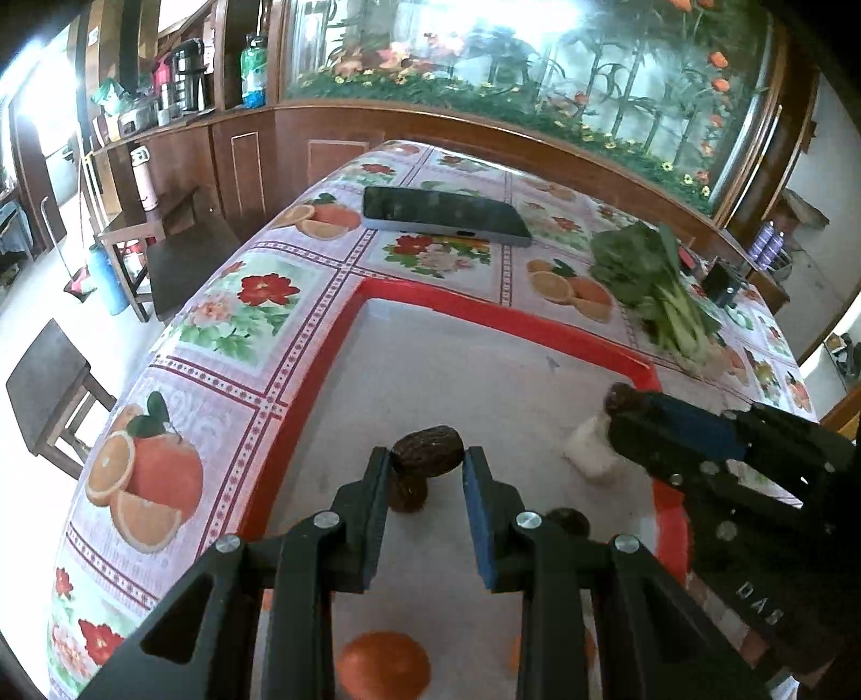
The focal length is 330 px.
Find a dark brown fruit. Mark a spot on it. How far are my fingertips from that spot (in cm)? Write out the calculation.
Where the fingertips would meet: at (425, 457), depth ≈ 13.1 cm
Dark brown fruit: at (429, 453), depth ≈ 11.8 cm
Forward = object depth − fingertip depth = 11.8 − 13.1 = -1.3 cm
Right of the fingertips ≈ 0.1 cm
Down from the fingertips ≈ -0.5 cm
Distance = √(forward² + right² + down²) = √((-1.3)² + 0.1² + (-0.5)²) = 1.4 cm
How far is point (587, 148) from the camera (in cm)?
85.3
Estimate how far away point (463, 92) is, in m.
0.801
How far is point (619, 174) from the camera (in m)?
0.863
